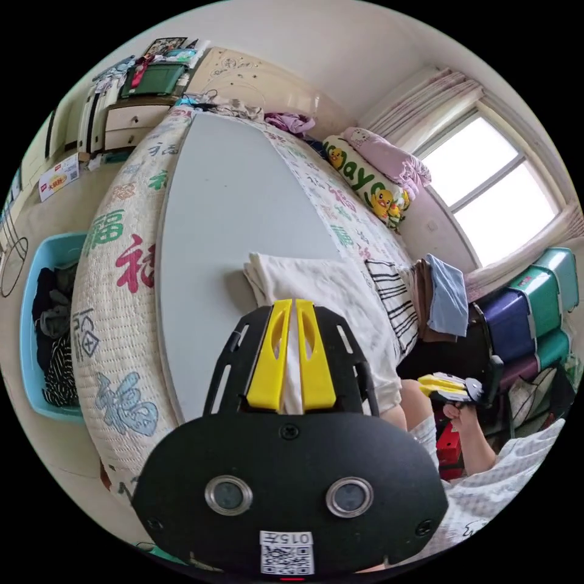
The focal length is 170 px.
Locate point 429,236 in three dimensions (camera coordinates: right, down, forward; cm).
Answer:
(111.9, -50.3, 108.3)

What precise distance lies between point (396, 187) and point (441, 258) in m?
0.682

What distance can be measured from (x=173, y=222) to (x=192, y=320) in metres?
0.162

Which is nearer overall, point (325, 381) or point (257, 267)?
point (325, 381)

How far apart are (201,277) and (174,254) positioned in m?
0.053

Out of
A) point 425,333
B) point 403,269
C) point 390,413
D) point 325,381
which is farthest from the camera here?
point 403,269

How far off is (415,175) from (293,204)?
1.047m

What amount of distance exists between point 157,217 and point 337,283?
13.08 inches

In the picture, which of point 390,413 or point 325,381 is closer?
point 325,381

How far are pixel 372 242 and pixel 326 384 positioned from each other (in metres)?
0.738

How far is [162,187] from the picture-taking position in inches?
9.31

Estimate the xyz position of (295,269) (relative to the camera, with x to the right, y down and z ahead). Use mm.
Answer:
(4, -44, 266)

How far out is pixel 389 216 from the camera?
1.048 m

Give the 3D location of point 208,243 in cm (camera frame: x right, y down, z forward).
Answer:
(-12.8, -8.1, 23.1)

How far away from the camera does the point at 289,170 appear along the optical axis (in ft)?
1.765

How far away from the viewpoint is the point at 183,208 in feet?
0.754

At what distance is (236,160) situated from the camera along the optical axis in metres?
0.386

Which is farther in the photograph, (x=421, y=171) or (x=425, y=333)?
(x=421, y=171)

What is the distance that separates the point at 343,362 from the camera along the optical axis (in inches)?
2.94

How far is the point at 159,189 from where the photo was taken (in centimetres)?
23.1

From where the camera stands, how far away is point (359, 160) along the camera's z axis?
0.909m

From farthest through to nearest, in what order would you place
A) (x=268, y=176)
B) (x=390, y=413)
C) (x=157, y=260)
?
(x=268, y=176)
(x=390, y=413)
(x=157, y=260)

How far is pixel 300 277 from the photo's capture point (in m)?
0.265
